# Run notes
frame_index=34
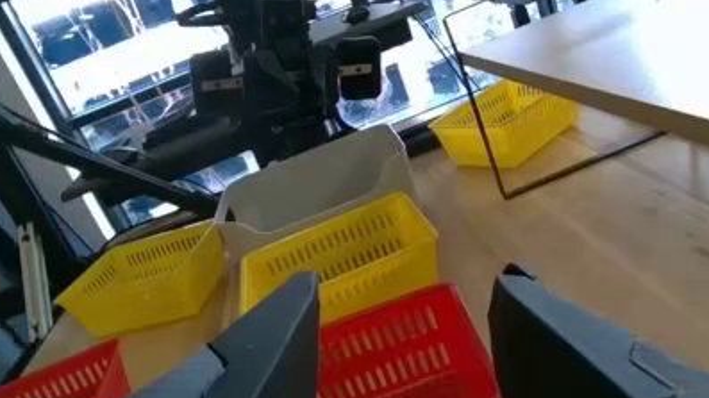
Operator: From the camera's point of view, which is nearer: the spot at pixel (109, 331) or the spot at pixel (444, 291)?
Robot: the spot at pixel (444, 291)
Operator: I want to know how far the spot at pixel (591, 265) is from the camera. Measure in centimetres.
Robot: about 41.7 cm
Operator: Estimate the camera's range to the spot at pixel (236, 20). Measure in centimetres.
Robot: about 59.4 cm
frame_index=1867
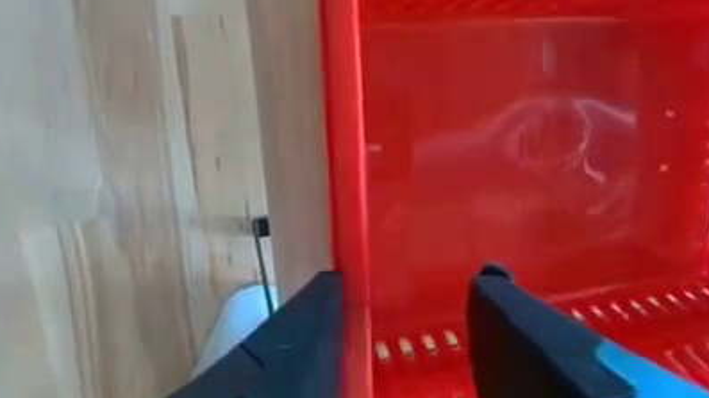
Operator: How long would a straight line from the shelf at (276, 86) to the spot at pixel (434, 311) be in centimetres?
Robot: about 8.1 cm
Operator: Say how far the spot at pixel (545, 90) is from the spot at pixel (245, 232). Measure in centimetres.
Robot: about 20.0 cm
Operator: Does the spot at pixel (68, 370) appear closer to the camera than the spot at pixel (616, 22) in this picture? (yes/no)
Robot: no
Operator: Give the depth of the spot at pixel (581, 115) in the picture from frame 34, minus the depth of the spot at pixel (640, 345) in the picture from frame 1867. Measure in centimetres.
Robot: 53.7 cm
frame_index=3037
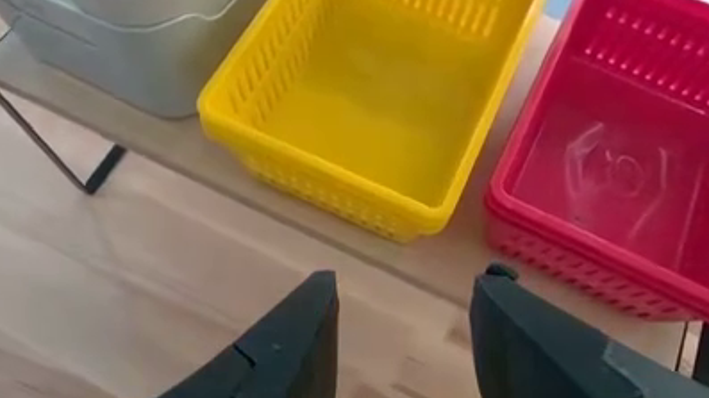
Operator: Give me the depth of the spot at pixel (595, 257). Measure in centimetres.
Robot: about 23.6 cm
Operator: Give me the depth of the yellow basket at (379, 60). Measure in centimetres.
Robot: about 32.9 cm
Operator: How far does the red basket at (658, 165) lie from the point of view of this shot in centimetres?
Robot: about 30.7 cm
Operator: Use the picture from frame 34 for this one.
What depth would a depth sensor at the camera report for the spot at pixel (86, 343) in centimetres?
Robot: about 59.1 cm
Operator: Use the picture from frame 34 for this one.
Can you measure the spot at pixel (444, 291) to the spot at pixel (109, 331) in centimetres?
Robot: about 40.2 cm
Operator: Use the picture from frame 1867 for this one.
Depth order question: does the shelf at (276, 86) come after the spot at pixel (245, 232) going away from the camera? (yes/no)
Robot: no
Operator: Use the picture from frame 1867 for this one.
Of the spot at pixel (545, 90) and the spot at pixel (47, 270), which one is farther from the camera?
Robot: the spot at pixel (47, 270)
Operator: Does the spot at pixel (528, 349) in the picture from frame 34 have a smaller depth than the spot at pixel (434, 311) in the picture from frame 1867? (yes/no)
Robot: yes
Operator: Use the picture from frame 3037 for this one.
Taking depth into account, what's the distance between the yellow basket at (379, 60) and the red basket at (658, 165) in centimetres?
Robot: about 16.1 cm
